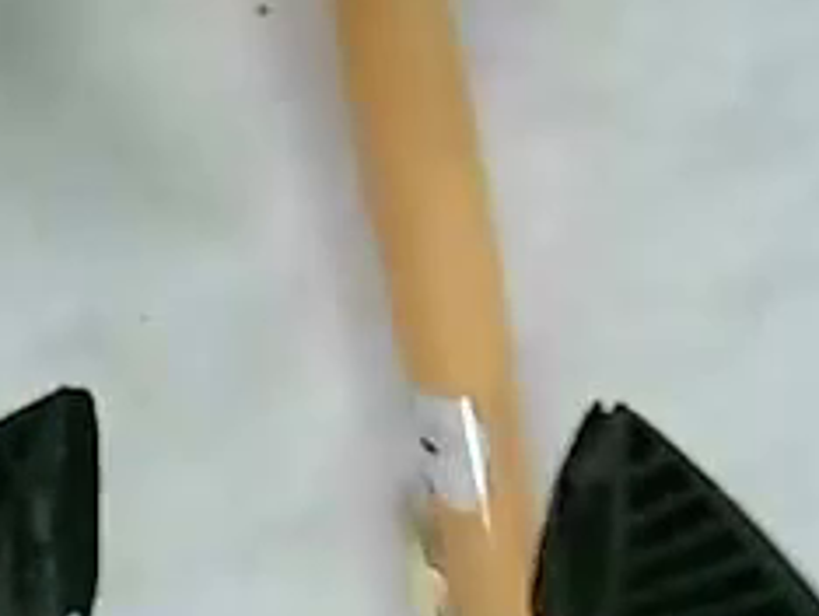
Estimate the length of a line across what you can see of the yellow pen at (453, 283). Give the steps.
Actual size ≈ 1.2 cm
Opposite edges: (390, 295), (500, 275)
Apparent size = sqrt((500 - 390)^2 + (295 - 275)^2) = 112 px
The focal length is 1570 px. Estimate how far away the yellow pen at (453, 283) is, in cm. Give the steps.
Distance = focal length * actual size / apparent size = 1570 * 1.2 / 112 = 16.8 cm
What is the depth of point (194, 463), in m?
0.178
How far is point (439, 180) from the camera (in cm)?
16.4
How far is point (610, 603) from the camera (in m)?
0.106
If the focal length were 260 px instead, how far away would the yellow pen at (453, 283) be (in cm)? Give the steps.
Distance = focal length * actual size / apparent size = 260 * 1.2 / 112 = 2.8 cm
